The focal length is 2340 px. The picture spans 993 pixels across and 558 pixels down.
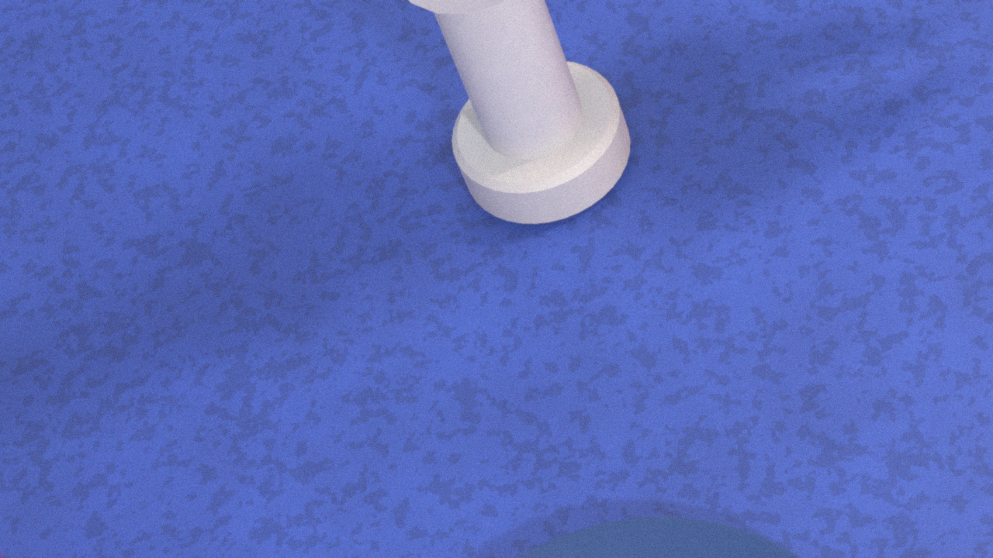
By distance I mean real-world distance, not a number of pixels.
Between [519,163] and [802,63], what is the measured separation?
0.172 metres

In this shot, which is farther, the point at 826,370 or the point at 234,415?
the point at 234,415

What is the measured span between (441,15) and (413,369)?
0.626 ft

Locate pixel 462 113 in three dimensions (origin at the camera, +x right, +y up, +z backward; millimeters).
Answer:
(-19, 92, -1300)

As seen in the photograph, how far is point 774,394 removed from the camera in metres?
1.176

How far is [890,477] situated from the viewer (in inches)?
44.48

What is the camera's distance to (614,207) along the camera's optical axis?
1.277 meters

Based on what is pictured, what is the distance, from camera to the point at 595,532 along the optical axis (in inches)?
44.35

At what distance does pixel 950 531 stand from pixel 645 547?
0.144 m

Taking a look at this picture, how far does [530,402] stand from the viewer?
1213 millimetres

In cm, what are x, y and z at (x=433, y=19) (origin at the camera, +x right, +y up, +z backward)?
(-3.8, 15.5, -140.2)

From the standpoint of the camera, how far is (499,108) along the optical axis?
123.6cm

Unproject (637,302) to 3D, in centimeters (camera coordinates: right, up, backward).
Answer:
(7.4, -1.2, -123.4)

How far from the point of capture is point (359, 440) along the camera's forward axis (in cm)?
122.7

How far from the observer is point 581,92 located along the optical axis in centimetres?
128.6

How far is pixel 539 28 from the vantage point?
1.207m

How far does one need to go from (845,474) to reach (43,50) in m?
0.617

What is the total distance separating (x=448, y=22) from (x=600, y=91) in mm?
125

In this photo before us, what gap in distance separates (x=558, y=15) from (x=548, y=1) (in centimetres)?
1.4
